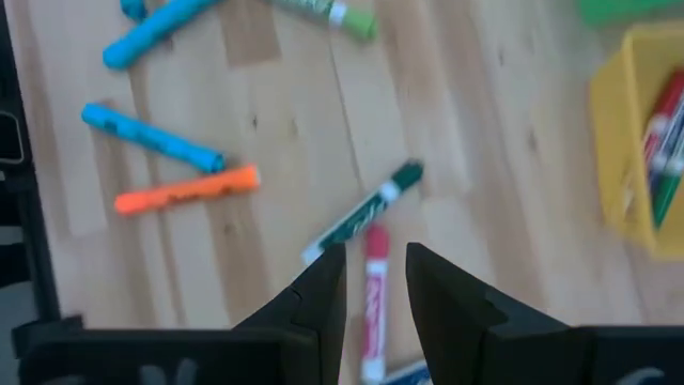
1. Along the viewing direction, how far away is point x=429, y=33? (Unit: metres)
about 0.292 m
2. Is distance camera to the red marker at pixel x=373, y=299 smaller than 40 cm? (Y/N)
Y
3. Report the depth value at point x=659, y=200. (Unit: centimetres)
about 26.4 cm
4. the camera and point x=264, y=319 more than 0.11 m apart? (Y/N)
N
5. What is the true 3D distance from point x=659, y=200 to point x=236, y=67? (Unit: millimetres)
about 355 mm
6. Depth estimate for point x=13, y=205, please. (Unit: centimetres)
about 29.6 cm
